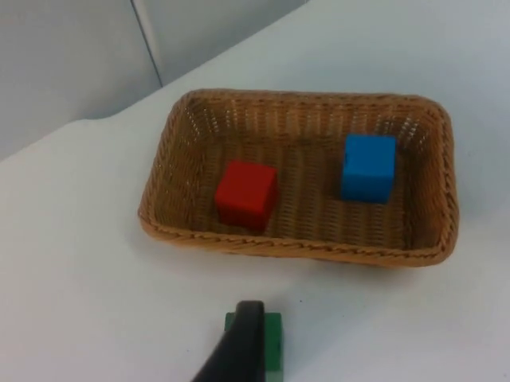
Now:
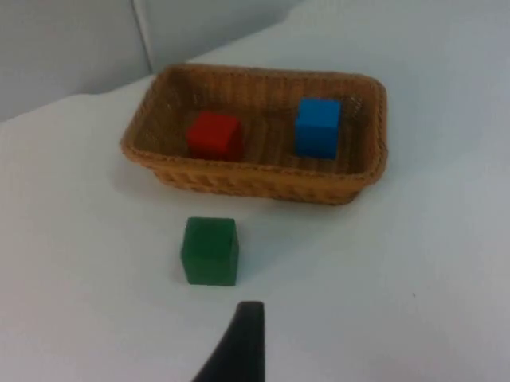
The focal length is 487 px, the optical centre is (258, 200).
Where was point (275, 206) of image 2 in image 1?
[322, 270]
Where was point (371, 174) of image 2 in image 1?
[443, 248]
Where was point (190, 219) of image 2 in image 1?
[229, 314]
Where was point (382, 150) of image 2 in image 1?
[452, 211]
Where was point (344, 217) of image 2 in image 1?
[405, 283]
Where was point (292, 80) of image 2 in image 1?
[331, 105]
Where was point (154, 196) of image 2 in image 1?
[182, 260]
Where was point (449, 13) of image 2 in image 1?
out of view
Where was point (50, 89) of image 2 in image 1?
[48, 118]
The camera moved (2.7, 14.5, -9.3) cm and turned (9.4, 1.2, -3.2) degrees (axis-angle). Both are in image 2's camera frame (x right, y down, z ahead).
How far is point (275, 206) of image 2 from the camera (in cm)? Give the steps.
Same point in image 1: (322, 270)
Lens distortion: small
Without the rotation = (322, 270) rotated by (-9.4, -1.2, 3.2) degrees = (307, 357)
Parallax in y = 357 - 206 = 151 px
Pixels from centre = 357 - 200 = 157 px
Depth = (focal length × move down - pixels from centre × move ahead) / parallax = (487 × 14.5 - 157 × (-9.3)) / 151 = (7061.5 - (-1460.1)) / 151 = 8521.6 / 151 = 56.4 cm
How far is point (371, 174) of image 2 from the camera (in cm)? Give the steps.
Same point in image 1: (443, 248)
Lens distortion: small
Without the rotation = (443, 248) rotated by (-9.4, -1.2, 3.2) degrees = (432, 340)
Parallax in y = 340 - 174 = 166 px
Pixels from centre = 340 - 200 = 140 px
Depth = (focal length × move down - pixels from centre × move ahead) / parallax = (487 × 14.5 - 140 × (-9.3)) / 166 = (7061.5 - (-1302)) / 166 = 8363.5 / 166 = 50.4 cm
